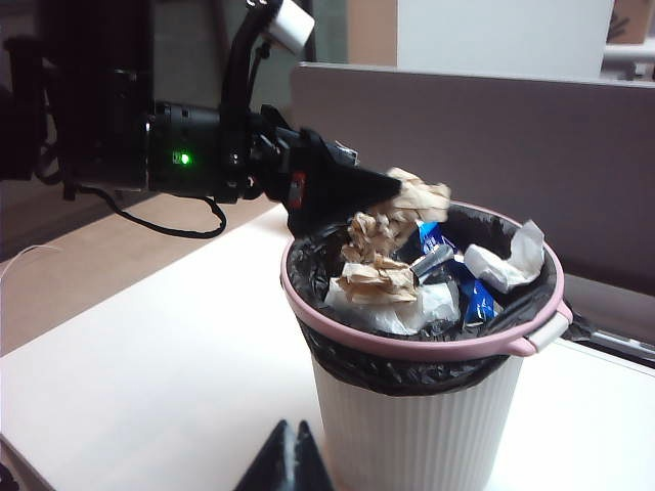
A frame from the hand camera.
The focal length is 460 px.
Prompt: Give me the range from the camera to the bin wall located at column 409, row 431.
Response: It's about 0.391m away.

Prompt: Can you tell how far the table located at column 155, row 349 is from the camera?
Response: Approximately 0.728m.

Prompt: What is the distance between the camera and point column 393, row 282?
Response: Its depth is about 0.376m.

Prompt: What is the depth value of point column 619, row 35?
Response: The camera is 2.828m from point column 619, row 35.

Prompt: I'd like to know which is nearer the camera: point column 385, row 114 or point column 446, row 340.
Response: The closer one is point column 446, row 340.

Prompt: For this photo, is point column 14, row 265 or point column 641, row 306 closer to the camera?
Response: Looks like point column 641, row 306.

Prompt: Give me the range from the camera to point column 57, row 291.
Response: It's roughly 2.297m from the lens.

